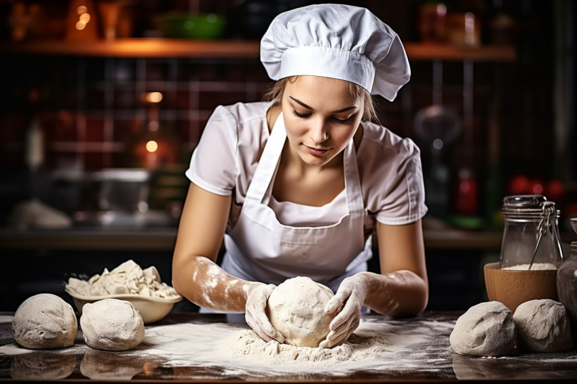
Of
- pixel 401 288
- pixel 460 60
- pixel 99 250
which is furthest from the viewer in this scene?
pixel 460 60

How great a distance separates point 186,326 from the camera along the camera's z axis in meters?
1.41

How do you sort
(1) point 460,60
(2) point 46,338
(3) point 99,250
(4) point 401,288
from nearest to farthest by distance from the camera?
(2) point 46,338
(4) point 401,288
(3) point 99,250
(1) point 460,60

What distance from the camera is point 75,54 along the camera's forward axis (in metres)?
3.31

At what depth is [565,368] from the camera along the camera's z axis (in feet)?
3.57

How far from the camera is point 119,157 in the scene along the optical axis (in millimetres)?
3576

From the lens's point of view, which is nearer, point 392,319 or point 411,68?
point 392,319

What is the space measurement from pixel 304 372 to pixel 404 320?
503mm

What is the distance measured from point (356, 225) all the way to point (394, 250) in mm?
122

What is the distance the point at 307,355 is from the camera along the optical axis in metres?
1.16

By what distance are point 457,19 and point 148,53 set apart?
1.60 metres

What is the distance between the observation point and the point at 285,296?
1.25 metres

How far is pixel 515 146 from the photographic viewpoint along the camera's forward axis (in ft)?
12.1

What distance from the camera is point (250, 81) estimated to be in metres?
3.61

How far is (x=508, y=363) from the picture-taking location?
1118 millimetres

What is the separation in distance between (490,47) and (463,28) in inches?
6.7

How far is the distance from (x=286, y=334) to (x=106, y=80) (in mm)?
2687

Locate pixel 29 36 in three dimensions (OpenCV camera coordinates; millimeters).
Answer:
(-1341, -803, 3389)

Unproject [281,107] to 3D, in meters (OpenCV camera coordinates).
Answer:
(-0.02, -0.22, 1.68)

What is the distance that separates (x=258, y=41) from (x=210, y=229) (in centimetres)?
194

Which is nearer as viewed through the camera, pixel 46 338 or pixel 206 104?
pixel 46 338

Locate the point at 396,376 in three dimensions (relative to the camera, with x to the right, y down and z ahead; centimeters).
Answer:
(17, 29, 103)
